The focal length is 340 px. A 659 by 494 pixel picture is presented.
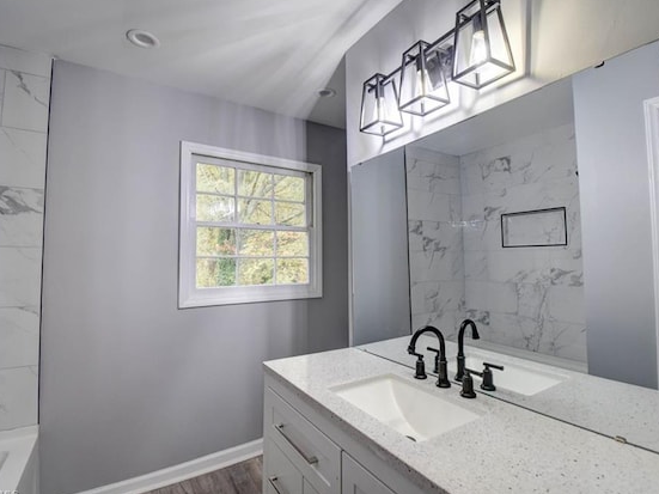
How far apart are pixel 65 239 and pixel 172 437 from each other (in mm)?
1434

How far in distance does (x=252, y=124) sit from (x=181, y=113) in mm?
519

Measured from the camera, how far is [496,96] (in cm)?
120

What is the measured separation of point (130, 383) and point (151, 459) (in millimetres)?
517

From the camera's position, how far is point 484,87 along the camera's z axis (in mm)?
1244

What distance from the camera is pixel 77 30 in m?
1.90

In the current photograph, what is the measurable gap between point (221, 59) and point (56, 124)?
106cm

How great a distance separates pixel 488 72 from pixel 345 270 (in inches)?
83.4

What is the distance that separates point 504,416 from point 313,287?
206 cm

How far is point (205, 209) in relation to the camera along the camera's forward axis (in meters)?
2.66

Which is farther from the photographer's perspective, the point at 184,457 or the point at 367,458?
the point at 184,457

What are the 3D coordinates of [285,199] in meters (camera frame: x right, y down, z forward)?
(-0.37, -0.41, 2.98)

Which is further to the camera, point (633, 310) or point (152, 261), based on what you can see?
point (152, 261)

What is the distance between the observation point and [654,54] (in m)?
0.81

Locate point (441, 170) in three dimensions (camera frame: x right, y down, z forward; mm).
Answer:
(486, -329, 1450)

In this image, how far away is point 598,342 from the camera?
37.0 inches

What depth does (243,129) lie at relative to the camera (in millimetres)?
2757

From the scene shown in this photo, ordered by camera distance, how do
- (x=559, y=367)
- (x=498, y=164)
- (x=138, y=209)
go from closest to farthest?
(x=559, y=367) < (x=498, y=164) < (x=138, y=209)

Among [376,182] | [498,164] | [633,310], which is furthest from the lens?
[376,182]

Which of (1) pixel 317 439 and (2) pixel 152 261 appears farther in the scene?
(2) pixel 152 261

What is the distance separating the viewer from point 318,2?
5.46 ft

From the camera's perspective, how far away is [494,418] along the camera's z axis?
1.04 meters

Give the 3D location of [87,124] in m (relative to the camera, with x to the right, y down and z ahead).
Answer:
(-1.50, -0.76, 2.25)
